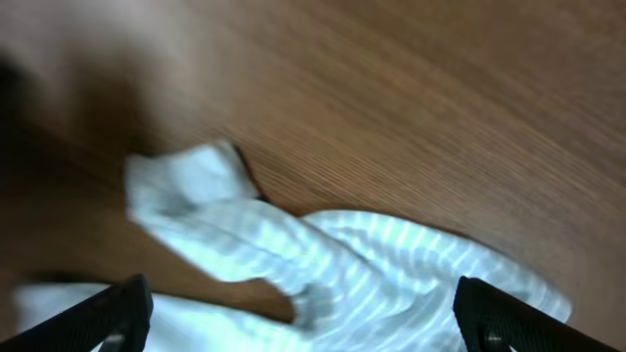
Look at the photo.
please estimate depth for the point at [441, 116]
Don't use digits.
Nineteen centimetres.
I want to know how far the point at [48, 127] is from the camera. Don't use digits.
Eighteen centimetres.
farther from camera: the point at [480, 200] than the point at [125, 308]? Yes or no?
Yes.
How far is the point at [290, 121] from where the picture was taken? Don't use digits.
Nineteen centimetres.
How far would I have to move to get from the point at [441, 116] to the point at [290, 121] in a straight line? Don't use digits.
Nine centimetres.
